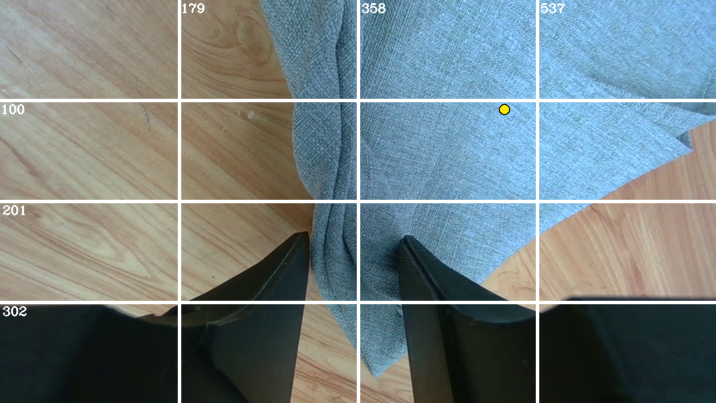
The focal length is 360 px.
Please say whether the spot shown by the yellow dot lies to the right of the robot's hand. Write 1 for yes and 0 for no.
1
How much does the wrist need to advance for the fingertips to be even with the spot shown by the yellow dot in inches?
Approximately 2.2 inches
